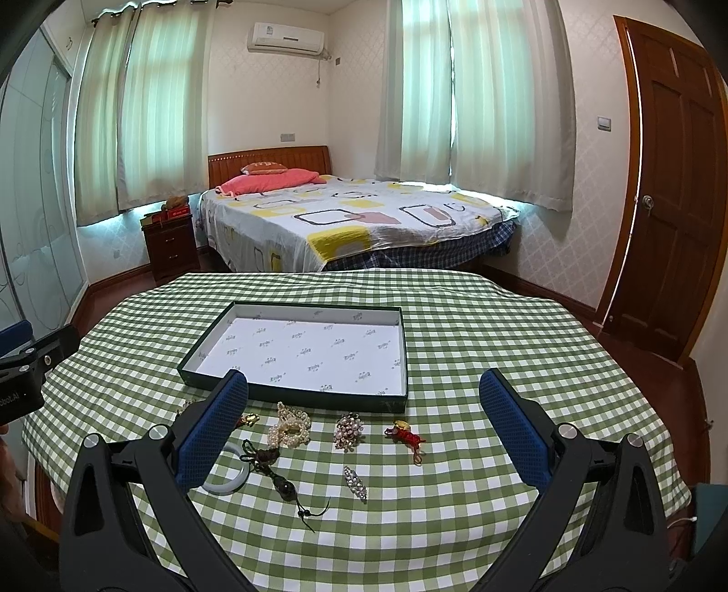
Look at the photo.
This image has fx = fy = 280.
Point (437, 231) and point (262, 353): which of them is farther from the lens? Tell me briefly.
My answer is point (437, 231).

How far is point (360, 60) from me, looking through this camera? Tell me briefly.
I'd estimate 2.08 m.

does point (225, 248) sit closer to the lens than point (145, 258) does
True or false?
True

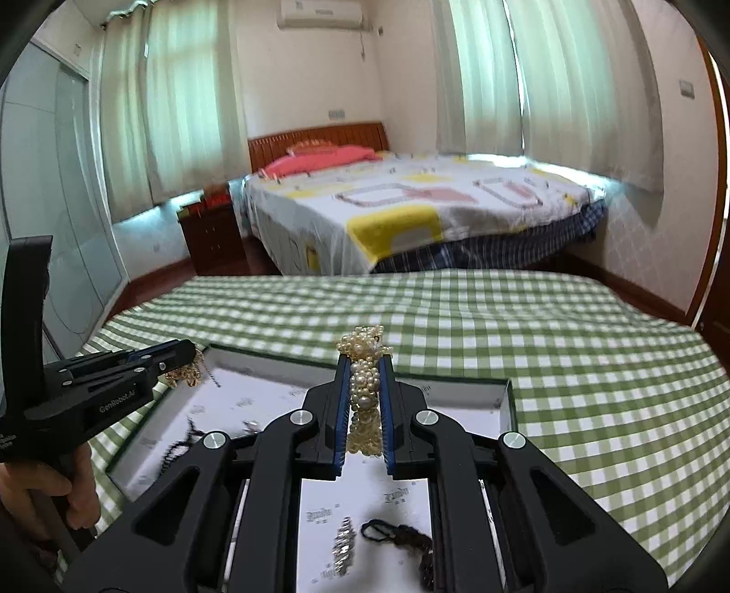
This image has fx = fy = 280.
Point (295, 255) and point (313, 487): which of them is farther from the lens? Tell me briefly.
My answer is point (295, 255).

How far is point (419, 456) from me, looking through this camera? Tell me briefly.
I'd estimate 0.06 m.

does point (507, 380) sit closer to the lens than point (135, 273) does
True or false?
True

